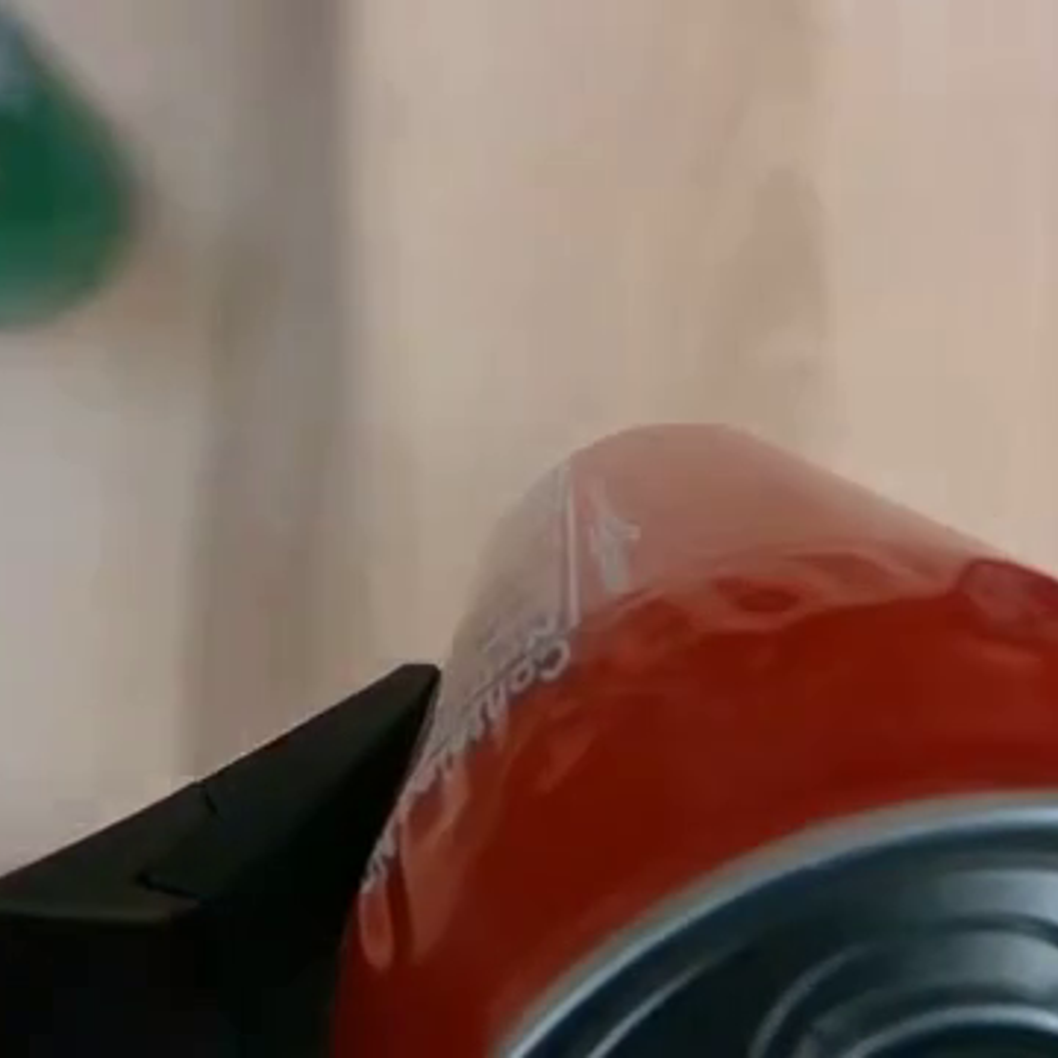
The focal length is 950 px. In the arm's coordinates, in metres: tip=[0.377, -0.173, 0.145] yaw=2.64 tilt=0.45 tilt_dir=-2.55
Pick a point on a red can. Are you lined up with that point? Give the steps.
Red can: pixel (812, 706)
Spot straight below the gripper: (753, 696)
Error right in the image ≈ -0.014 m, ignoring height (the point only appears right of the landing spot because of the viewpoint)
Error up in the image ≈ 0.006 m
Image right, in the arm's axes = (cos(yaw), sin(yaw)) = (cos(2.64), sin(2.64)) = (-0.877, 0.481)
Image up, in the arm's axes = (-sin(yaw), cos(yaw)) = (-0.481, -0.877)
Move = error right × image right + error up × image up = -0.014 × (-0.877, 0.481) + 0.006 × (-0.481, -0.877) = (0.009, -0.012) m
Goal = tip + move = (0.377, -0.173) + (0.009, -0.012) = (0.386, -0.185) m
Length of the move = √(0.009² + (-0.012)²) = 0.015 m
Lined up (within 0.02 m)? 0.015 < 0.02, so yes
